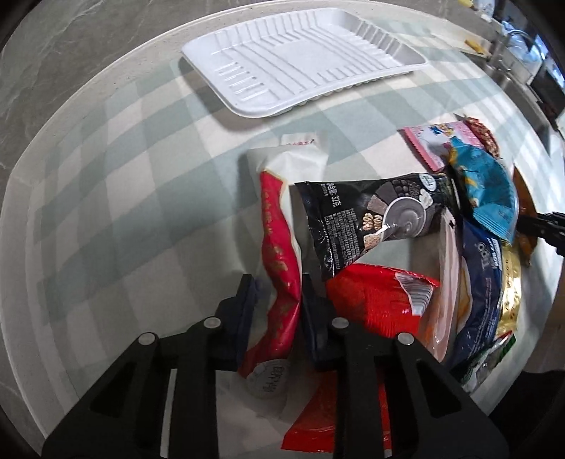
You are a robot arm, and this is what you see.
Estimate depth: the surface at (207, 364). (Unit: centimetres) Digits only. -> 5.6
How far into the scene is the surface at (447, 127), counting from the camera in centimetres? Digits only. -> 18.7
how far away is the surface at (438, 155) from the camera in this shot
(Unit: centimetres) Digits only. -> 17.4
